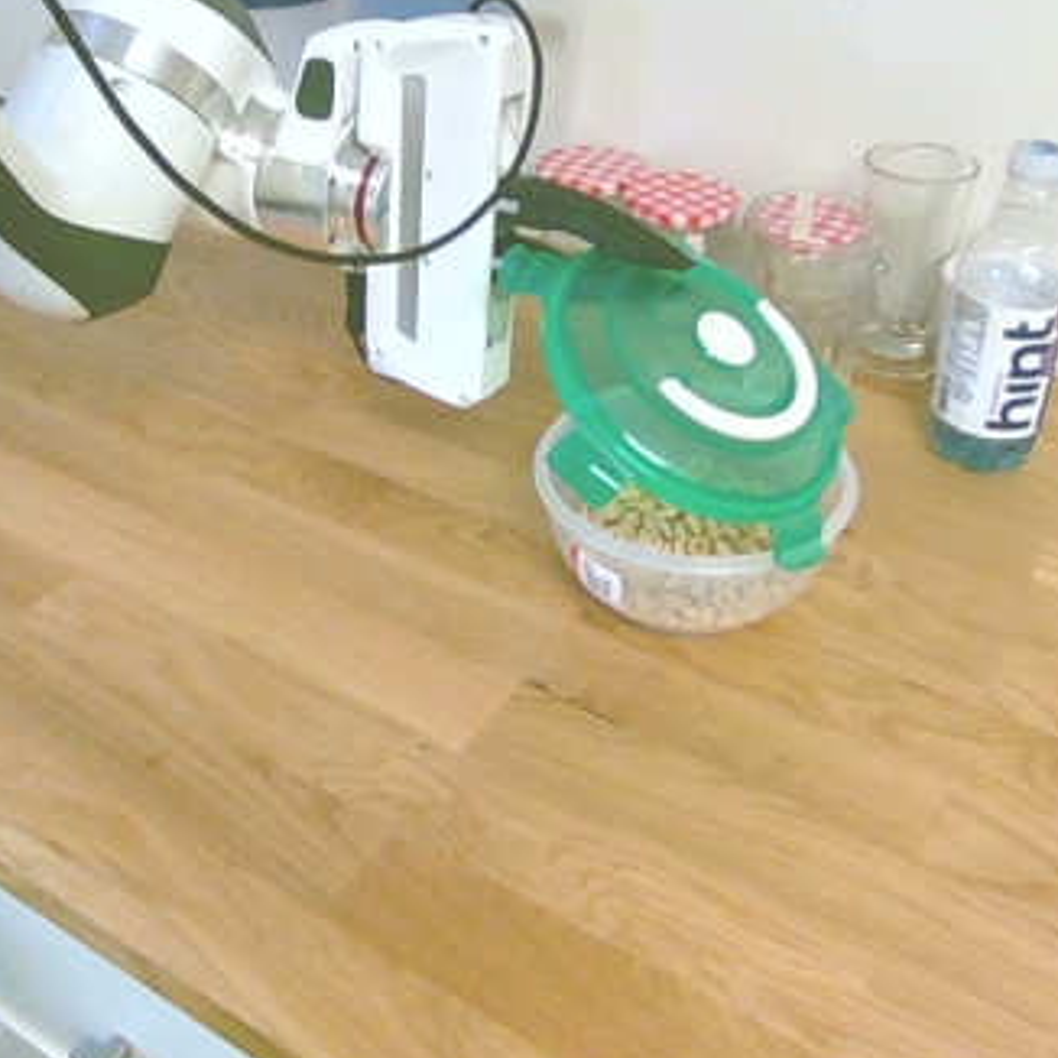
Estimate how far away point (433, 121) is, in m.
0.620
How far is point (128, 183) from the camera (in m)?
0.584
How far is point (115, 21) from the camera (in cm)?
58.7
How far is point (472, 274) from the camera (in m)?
0.643
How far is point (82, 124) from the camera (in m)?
0.576
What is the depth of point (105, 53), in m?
0.583
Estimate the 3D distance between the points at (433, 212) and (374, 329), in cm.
8.2
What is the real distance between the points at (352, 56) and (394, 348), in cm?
15.7
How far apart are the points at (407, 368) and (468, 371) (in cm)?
3.8
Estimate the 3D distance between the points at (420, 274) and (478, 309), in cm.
3.6
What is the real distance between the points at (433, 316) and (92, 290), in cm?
17.1
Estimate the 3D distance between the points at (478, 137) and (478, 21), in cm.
5.6
